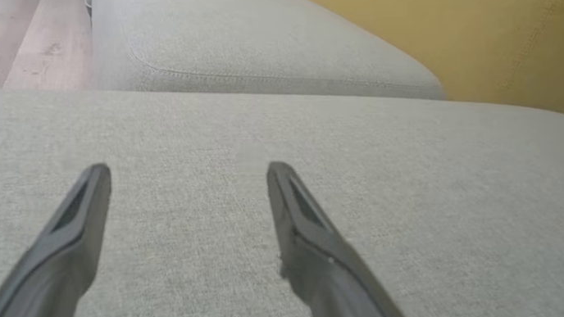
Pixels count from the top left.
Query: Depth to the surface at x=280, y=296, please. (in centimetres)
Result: Close to 18.0 centimetres.
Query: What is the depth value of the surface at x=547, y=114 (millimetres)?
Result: It's about 593 millimetres away.
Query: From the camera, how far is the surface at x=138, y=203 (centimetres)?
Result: 20.1 centimetres, roughly.
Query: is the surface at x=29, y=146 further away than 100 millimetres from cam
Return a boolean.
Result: true
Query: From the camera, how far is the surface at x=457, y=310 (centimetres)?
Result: The camera is 20.5 centimetres from the surface at x=457, y=310.
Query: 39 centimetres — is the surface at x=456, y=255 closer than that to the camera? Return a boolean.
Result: true
